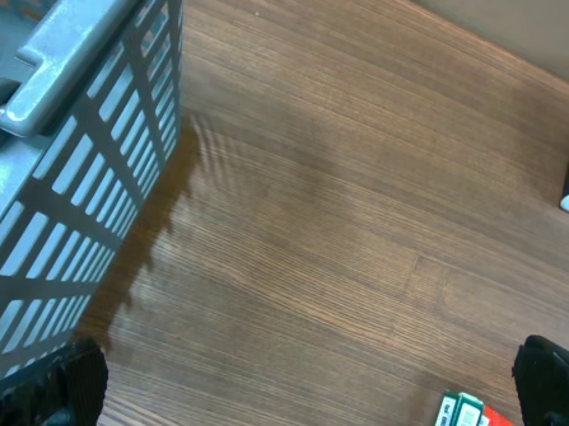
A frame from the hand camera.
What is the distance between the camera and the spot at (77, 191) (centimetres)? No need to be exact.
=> 19 cm
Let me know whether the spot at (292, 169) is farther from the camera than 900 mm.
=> No
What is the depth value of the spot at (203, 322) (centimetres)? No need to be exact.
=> 37 cm
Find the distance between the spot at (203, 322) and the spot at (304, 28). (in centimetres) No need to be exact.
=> 33 cm
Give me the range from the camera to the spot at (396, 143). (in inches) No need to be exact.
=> 17 in
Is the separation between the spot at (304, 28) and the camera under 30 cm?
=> No
